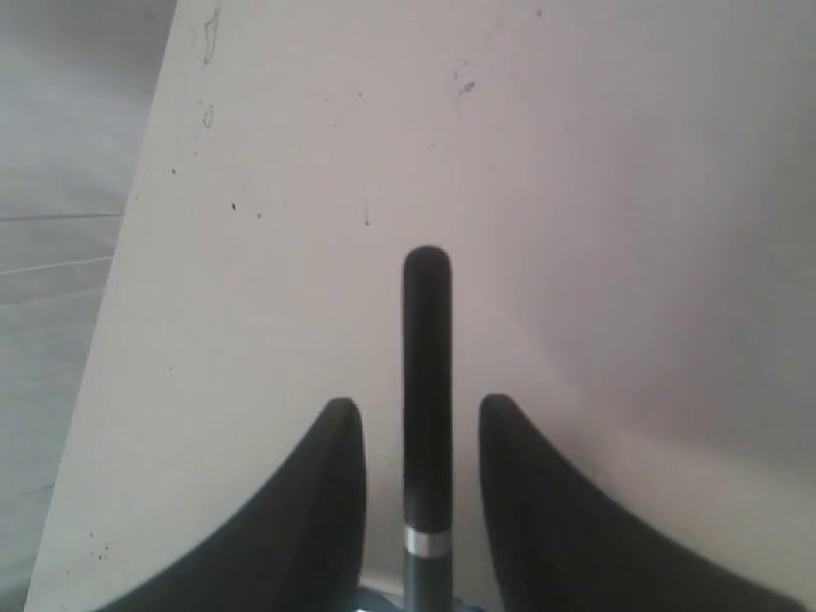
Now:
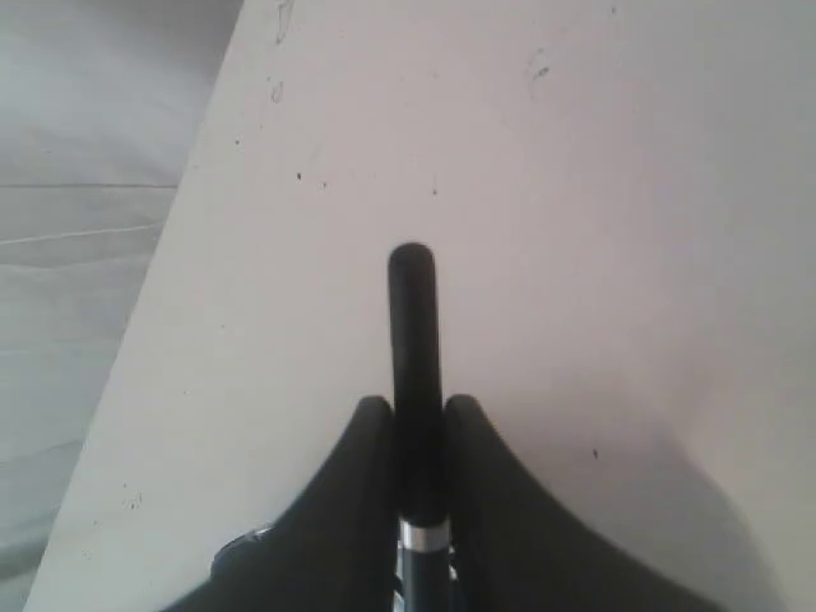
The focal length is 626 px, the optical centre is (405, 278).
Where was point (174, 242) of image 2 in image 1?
[122, 278]
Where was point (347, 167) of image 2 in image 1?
[280, 196]
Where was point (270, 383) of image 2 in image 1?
[219, 429]
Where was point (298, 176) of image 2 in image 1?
[233, 207]
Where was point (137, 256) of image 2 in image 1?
[100, 291]
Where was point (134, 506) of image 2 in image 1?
[101, 556]
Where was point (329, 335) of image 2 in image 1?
[273, 379]
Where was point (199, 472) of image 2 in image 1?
[158, 523]
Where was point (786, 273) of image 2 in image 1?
[747, 313]
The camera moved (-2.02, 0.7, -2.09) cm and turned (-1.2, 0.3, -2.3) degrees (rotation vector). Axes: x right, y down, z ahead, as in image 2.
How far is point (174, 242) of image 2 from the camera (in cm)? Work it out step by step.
Same point in image 1: (122, 278)
Lens distortion: small
With the camera's turn undone = (122, 278) rotated by (1.2, -0.3, 2.3) degrees = (118, 253)
Shift in x = 118 - 174 = -56 px
Pixels from centre = 118 - 405 = -287 px
Depth = (focal length * move right - pixels from centre * move ahead) / shift = (626 * (-2.02) - (-287) * (-2.09)) / (-56) = (-1264.52 - 599.83) / (-56) = -1864.35 / (-56) = 33.3 cm
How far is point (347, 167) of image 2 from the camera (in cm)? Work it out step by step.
Same point in image 1: (280, 196)
Lens distortion: small
With the camera's turn undone = (280, 196) rotated by (1.2, -0.3, 2.3) degrees = (280, 177)
Shift in x = 280 - 347 = -67 px
Pixels from centre = 280 - 405 = -125 px
Depth = (focal length * move right - pixels from centre * move ahead) / shift = (626 * (-2.02) - (-125) * (-2.09)) / (-67) = (-1264.52 - 261.25) / (-67) = -1525.77 / (-67) = 22.8 cm
